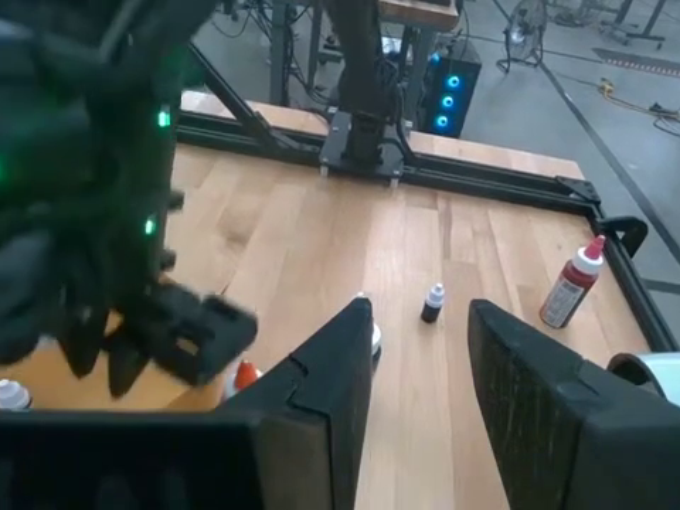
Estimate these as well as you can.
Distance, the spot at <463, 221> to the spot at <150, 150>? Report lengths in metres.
0.507 m

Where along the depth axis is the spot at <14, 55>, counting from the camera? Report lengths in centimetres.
15.6 cm

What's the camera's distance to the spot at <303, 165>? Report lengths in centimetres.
71.4 cm

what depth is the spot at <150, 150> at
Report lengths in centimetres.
21.6 cm

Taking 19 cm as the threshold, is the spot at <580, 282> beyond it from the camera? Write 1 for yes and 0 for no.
1

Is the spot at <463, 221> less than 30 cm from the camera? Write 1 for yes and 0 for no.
0

